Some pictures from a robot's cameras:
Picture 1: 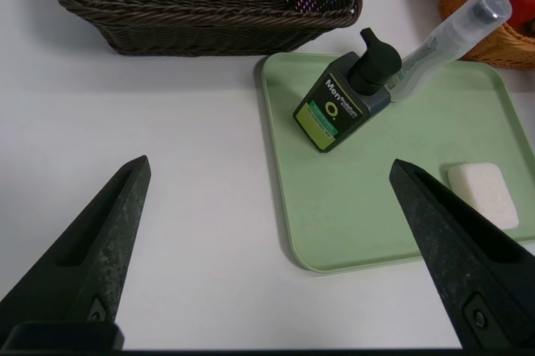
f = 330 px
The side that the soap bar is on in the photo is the right.
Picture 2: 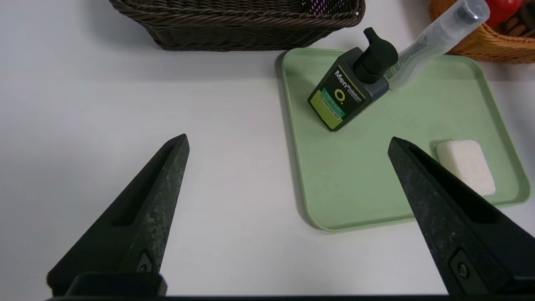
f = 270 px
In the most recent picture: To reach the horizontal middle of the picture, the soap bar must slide left.
